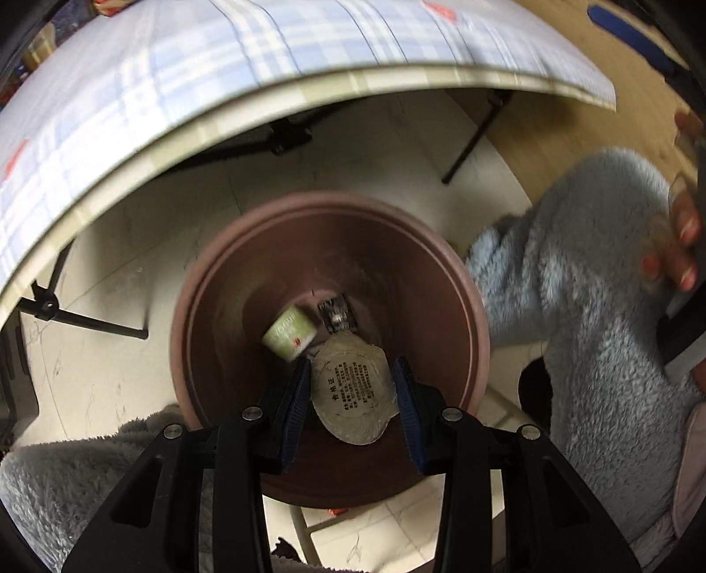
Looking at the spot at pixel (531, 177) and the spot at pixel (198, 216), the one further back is the spot at pixel (531, 177).
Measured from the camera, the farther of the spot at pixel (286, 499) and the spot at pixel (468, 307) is the spot at pixel (468, 307).
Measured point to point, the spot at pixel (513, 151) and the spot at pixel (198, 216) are 0.894 m apart.
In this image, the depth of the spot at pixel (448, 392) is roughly 0.236 m.
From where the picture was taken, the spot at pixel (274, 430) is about 0.069 m away.
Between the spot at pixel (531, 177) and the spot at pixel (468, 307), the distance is 0.707 m.
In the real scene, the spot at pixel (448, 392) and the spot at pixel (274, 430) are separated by 0.211 m, point to point.
